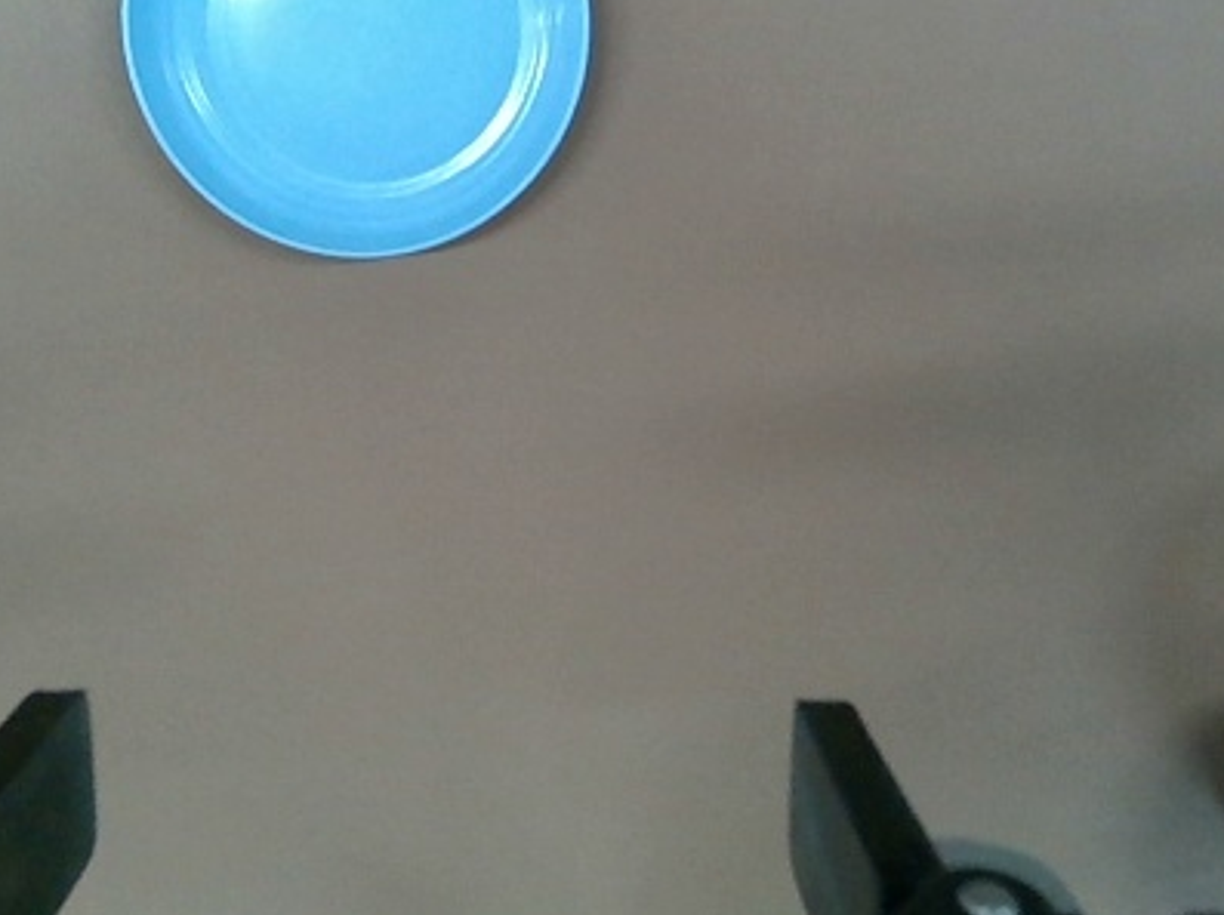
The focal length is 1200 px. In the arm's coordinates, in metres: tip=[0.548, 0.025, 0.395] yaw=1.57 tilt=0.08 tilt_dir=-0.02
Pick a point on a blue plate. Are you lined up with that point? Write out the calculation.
Blue plate: pixel (356, 13)
Spot straight below the gripper: (501, 258)
Error right in the picture ≈ -0.062 m
Error up in the picture ≈ 0.111 m
Picture right, in the arm's axes = (cos(yaw), sin(yaw)) = (cos(1.57), sin(1.57)) = (0.001, 1.000)
Picture up, in the arm's axes = (-sin(yaw), cos(yaw)) = (-1.000, 0.001)
Move = error right × picture right + error up × picture up = -0.062 × (0.001, 1.000) + 0.111 × (-1.000, 0.001) = (-0.111, -0.062) m
Target = tip + move = (0.548, 0.025) + (-0.111, -0.062) = (0.437, -0.037) m
Length of the move = √((-0.111)² + (-0.062)²) = 0.127 m
Lined up (within 0.02 m)? 0.127 ≥ 0.02, so no
